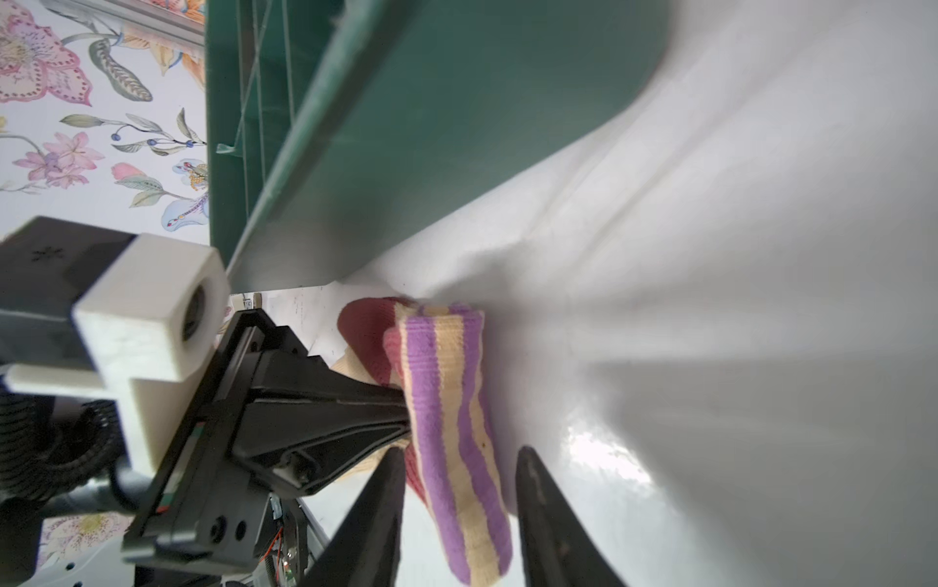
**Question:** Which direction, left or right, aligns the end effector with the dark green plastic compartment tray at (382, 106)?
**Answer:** Left

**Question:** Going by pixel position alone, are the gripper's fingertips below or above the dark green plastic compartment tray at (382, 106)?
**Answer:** Below

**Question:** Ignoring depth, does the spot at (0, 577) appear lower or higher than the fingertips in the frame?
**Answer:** Lower

